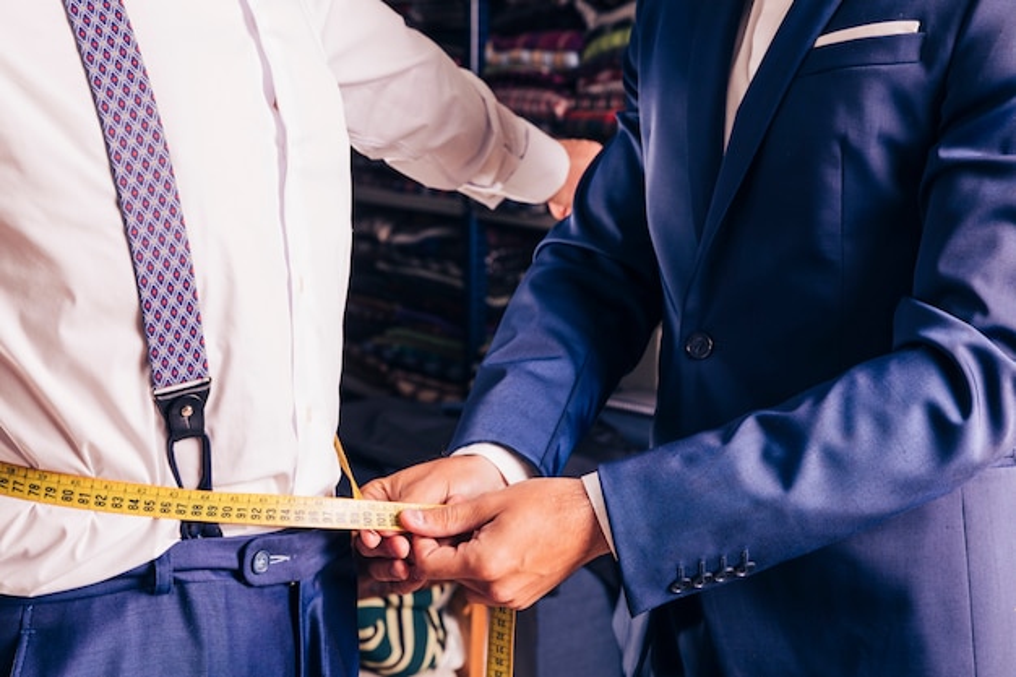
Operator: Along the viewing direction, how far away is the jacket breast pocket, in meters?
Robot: 1.32 m.
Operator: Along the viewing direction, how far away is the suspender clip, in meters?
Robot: 1.27 m.
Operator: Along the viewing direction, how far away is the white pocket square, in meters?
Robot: 1.32 m.
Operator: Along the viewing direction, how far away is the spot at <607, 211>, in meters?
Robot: 1.60 m.
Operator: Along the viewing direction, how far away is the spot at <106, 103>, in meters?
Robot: 1.22 m.
